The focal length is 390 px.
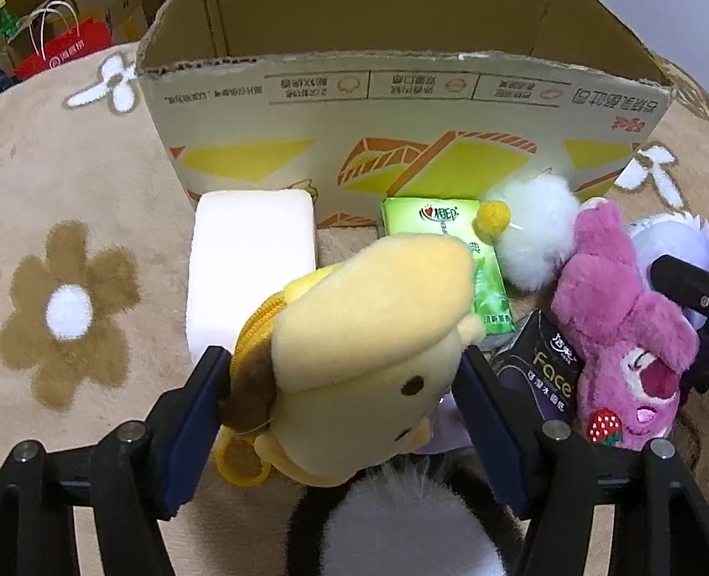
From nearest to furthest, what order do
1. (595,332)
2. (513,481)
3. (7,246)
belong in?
(513,481), (595,332), (7,246)

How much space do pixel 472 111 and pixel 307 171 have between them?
0.246 feet

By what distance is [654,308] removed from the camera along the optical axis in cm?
12.8

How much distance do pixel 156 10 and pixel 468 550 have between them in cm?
142.7

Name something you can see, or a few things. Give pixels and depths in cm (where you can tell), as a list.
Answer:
- pink bear plush (622, 338): 13.8 cm
- dark tissue pack (539, 370): 15.5 cm
- white fluffy plush (532, 230): 16.9 cm
- open cardboard box (399, 45)
- black-and-white furry toy (399, 548): 14.9 cm
- yellow plush pouch (367, 345): 8.8 cm

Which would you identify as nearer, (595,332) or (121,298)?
(595,332)

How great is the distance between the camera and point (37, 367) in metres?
0.167

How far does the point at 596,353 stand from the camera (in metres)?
0.148

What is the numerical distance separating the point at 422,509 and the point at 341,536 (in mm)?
38

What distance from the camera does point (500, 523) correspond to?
15.4cm

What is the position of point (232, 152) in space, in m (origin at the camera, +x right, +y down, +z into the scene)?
(-0.049, -0.054, 0.147)

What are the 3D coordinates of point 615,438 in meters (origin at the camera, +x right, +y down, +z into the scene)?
(0.108, 0.065, 0.129)

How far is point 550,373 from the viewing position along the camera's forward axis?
0.512ft

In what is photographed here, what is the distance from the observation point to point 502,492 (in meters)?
0.072

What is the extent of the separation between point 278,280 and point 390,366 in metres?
0.068

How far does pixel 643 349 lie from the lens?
0.130m

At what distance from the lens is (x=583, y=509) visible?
52 mm

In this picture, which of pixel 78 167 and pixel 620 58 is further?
pixel 78 167
